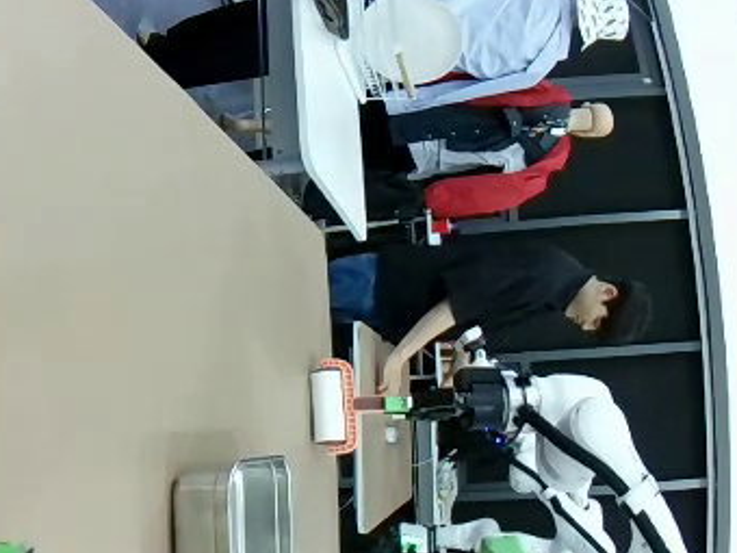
Locate the roller and estimate the distance from the camera (centimeters). Write 'n/a' for anything that's not in the picture.
(330, 408), 111.2 centimetres

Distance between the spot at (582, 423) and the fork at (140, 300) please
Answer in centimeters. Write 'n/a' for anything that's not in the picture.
n/a

